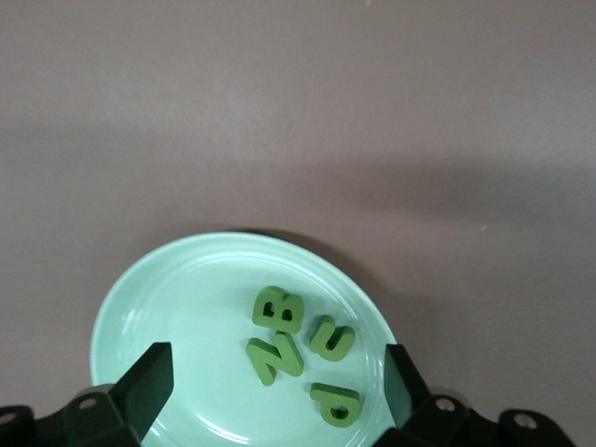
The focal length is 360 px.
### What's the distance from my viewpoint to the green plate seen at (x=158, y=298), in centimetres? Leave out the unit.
23.7

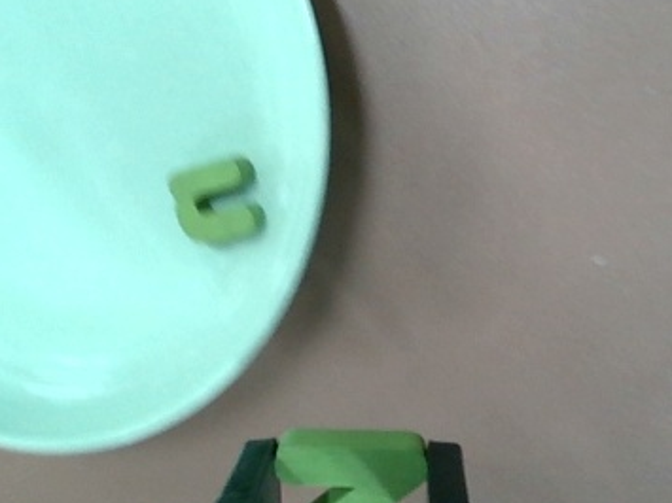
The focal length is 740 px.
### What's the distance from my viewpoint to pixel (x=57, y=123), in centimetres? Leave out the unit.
23.7

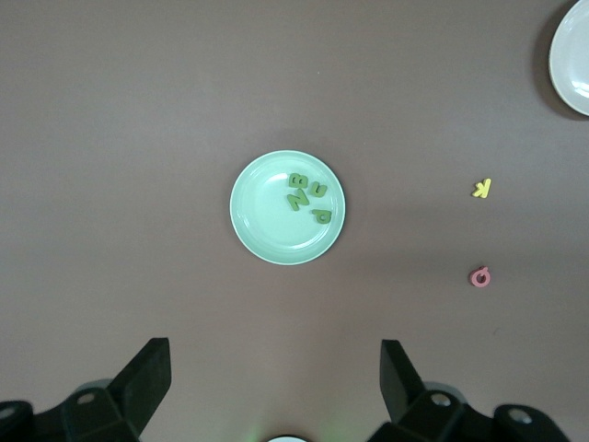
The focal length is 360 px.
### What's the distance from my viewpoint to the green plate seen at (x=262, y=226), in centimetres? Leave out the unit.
64.5

